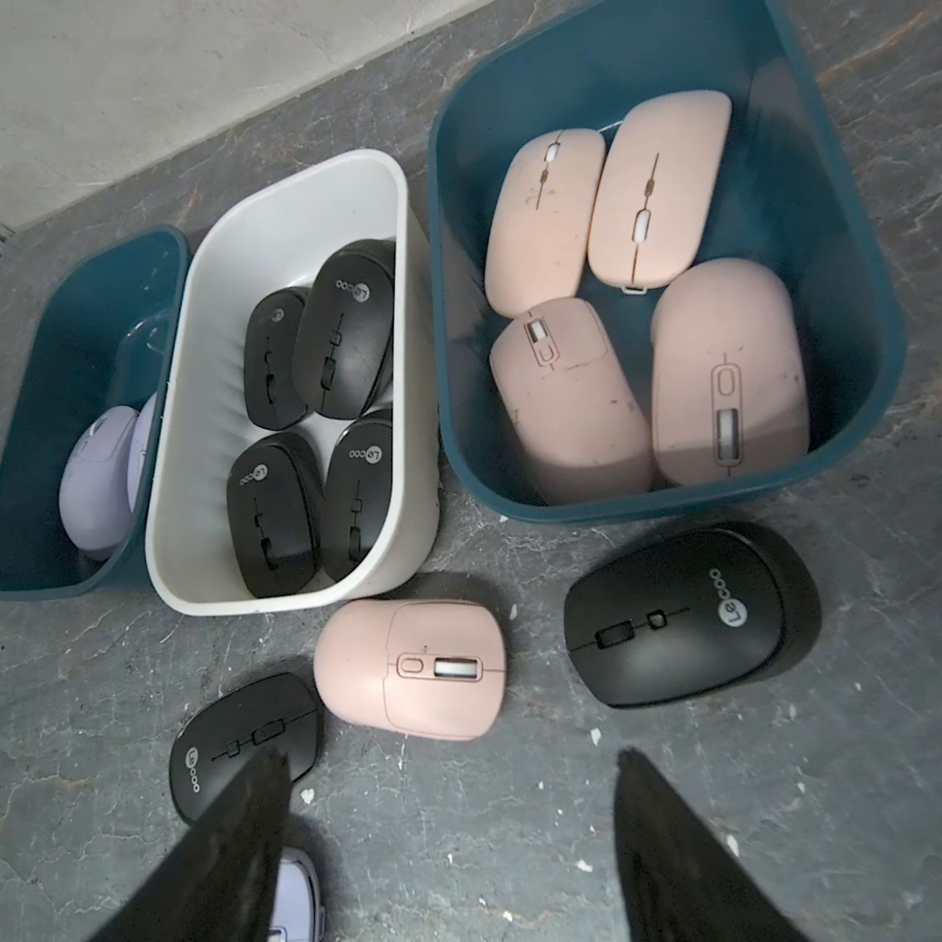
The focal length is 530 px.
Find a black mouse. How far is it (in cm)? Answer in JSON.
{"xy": [691, 617], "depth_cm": 20.3}
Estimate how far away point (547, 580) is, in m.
0.260
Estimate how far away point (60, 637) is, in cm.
39.9
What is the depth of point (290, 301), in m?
0.345
